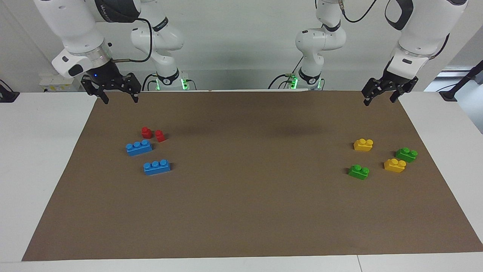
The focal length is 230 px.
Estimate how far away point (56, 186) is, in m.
0.92
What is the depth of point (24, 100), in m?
1.18
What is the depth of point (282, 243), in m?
0.81
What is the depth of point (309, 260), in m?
0.78
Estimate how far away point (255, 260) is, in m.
0.78
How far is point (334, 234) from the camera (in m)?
0.83
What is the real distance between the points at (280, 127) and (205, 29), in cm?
96.8
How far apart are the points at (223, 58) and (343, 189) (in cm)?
132.4
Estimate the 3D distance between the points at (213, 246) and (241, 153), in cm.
38.8
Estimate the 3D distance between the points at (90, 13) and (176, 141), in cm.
62.0
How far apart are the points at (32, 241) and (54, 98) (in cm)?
72.2
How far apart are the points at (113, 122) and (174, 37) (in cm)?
49.9
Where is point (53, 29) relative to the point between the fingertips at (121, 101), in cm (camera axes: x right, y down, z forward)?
-1.4, -11.2, -24.9
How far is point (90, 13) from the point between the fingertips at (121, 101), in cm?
27.8
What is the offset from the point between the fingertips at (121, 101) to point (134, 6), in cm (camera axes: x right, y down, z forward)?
12.7, -19.5, -18.7
